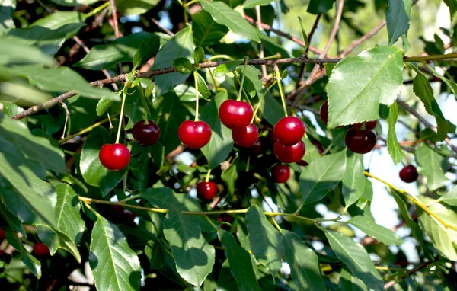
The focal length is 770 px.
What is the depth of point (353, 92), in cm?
39.4
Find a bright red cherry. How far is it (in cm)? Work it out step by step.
Position in the image: (194, 133)
Edges: (177, 132), (210, 135)
Size in pixels = √((210 - 177)² + (135 - 132)²) = 33 px
Real size ≈ 2.0 cm
Depth = focal length × real size / size in pixels = 770 × 2.0 / 33 = 46.7 cm
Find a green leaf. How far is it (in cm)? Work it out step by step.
Position in the image: (364, 85)
Edges: (327, 123), (400, 49)
Size in pixels = √((400 - 327)² + (123 - 49)²) = 104 px
Real size ≈ 5.3 cm
Depth = focal length × real size / size in pixels = 770 × 5.3 / 104 = 39.2 cm
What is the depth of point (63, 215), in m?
0.46
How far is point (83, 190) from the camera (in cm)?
52.1
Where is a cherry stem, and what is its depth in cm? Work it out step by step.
Position in the image: (121, 115)
Edges: (116, 142), (126, 84)
Size in pixels = √((126 - 116)² + (142 - 84)²) = 59 px
Real size ≈ 3.4 cm
Depth = focal length × real size / size in pixels = 770 × 3.4 / 59 = 44.4 cm
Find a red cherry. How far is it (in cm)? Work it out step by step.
Position in the image: (235, 113)
Edges: (218, 111), (251, 116)
Size in pixels = √((251 - 218)² + (116 - 111)²) = 33 px
Real size ≈ 2.0 cm
Depth = focal length × real size / size in pixels = 770 × 2.0 / 33 = 46.7 cm
